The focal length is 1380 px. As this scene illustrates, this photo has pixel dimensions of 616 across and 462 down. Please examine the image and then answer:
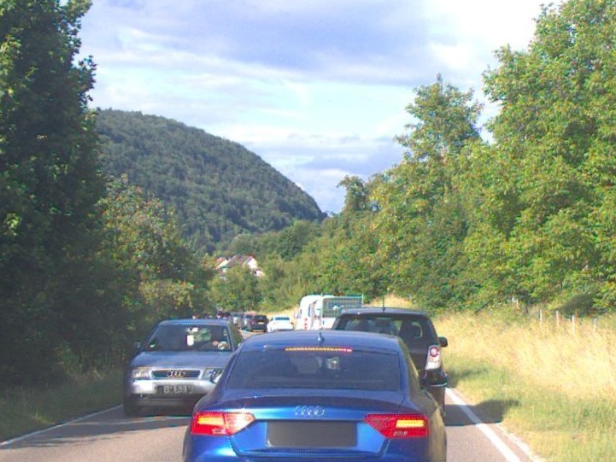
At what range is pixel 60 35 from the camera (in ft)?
74.6

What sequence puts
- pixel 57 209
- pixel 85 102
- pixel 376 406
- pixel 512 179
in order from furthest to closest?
1. pixel 512 179
2. pixel 85 102
3. pixel 57 209
4. pixel 376 406

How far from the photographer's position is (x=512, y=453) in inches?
604

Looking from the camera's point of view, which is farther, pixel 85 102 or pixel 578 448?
pixel 85 102

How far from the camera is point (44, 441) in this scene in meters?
16.6

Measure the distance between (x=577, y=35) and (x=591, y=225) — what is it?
662cm

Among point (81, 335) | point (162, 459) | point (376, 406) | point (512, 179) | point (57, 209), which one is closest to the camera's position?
point (376, 406)

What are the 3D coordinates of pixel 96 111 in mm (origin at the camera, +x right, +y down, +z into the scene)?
(-3331, -1798, 22457)

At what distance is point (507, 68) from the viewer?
166 ft

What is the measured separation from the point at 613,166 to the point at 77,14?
98.1ft

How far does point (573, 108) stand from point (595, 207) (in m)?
3.76

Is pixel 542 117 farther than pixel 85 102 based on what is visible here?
Yes

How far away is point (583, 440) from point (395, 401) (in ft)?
24.2

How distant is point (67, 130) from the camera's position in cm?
2244

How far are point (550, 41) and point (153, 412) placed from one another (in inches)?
1270

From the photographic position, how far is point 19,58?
21.9 meters

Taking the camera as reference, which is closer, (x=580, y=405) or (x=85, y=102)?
(x=580, y=405)

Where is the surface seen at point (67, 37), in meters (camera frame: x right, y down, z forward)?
(-3.76, -2.88, 22.31)

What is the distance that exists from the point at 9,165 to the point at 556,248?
1099 inches

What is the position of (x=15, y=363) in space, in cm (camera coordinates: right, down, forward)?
(-567, 247, 2741)

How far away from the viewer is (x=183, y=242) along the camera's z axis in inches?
1972

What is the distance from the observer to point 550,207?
4798 cm

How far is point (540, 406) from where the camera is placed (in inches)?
845
